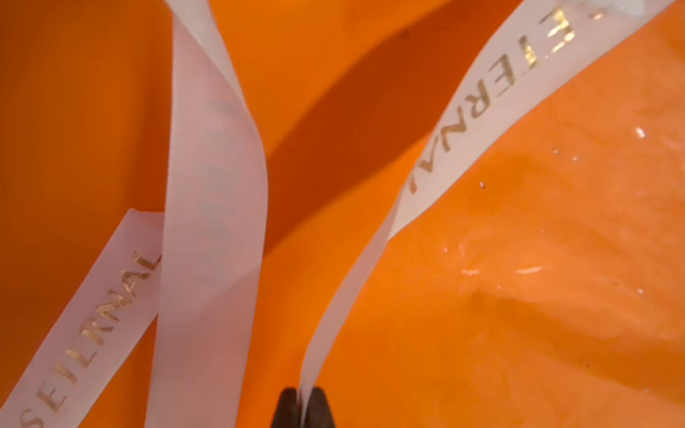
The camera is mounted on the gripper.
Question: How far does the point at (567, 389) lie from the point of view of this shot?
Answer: Its depth is about 5.3 inches.

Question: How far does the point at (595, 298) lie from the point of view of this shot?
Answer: Its depth is about 5.1 inches.

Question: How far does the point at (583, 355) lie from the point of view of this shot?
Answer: Its depth is about 5.2 inches.

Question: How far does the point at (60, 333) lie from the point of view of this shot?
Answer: Its depth is about 5.0 inches.

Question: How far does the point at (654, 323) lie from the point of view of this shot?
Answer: Its depth is about 5.3 inches.

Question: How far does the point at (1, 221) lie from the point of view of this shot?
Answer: Its depth is about 4.5 inches.

